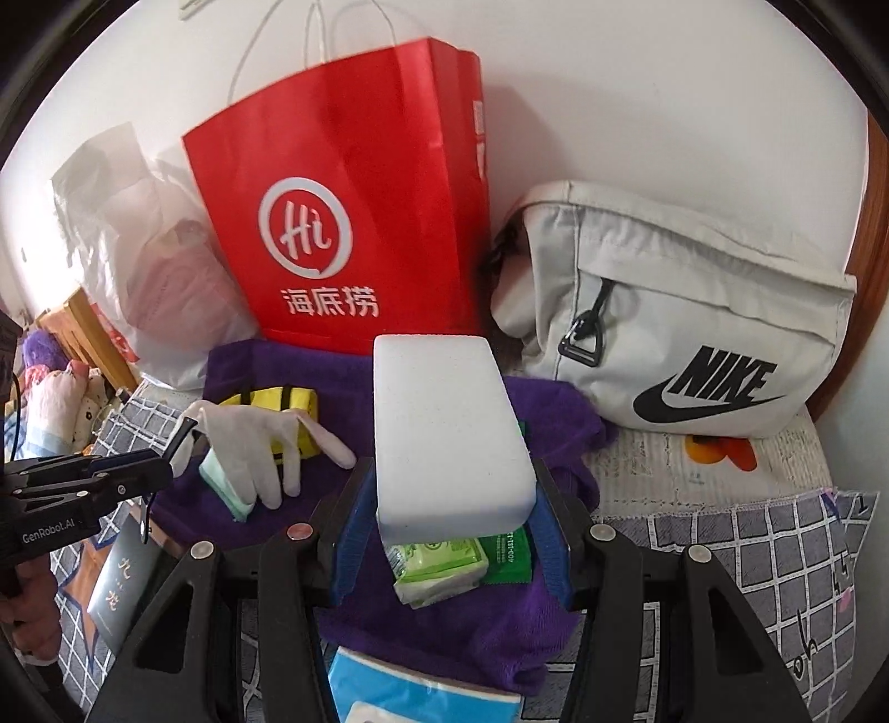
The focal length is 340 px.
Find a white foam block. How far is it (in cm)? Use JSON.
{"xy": [455, 470], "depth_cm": 9.7}
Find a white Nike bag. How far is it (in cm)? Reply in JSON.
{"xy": [689, 322], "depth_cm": 18.5}
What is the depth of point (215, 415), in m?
0.199
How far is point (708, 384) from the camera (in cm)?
19.7
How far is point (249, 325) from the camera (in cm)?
33.2
